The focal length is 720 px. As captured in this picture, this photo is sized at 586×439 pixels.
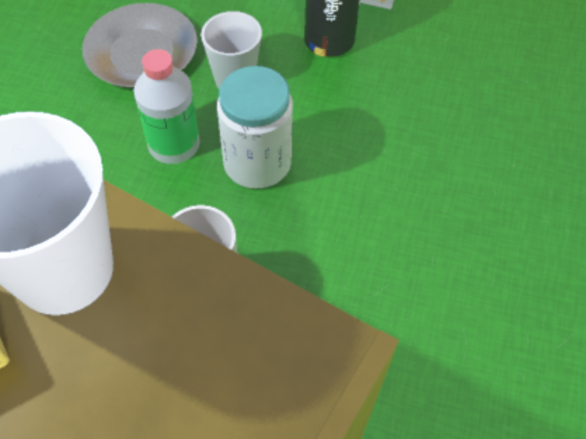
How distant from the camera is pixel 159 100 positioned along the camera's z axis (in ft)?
2.456

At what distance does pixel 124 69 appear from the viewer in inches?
35.59

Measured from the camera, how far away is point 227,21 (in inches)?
33.88

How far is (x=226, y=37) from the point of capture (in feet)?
2.875

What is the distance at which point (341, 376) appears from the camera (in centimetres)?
41.5

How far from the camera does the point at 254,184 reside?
80.4 centimetres

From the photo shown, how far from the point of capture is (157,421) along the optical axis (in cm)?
39.9

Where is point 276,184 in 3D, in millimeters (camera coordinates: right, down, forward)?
(-19, -40, 821)

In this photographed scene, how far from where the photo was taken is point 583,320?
2.430 feet

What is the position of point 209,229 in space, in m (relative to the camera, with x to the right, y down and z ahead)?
(-0.083, 0.010, 0.711)

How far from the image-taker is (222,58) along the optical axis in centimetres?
82.5

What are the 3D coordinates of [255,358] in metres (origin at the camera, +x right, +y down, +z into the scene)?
(-0.022, 0.081, 0.420)

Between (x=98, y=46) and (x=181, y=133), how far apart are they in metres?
0.213
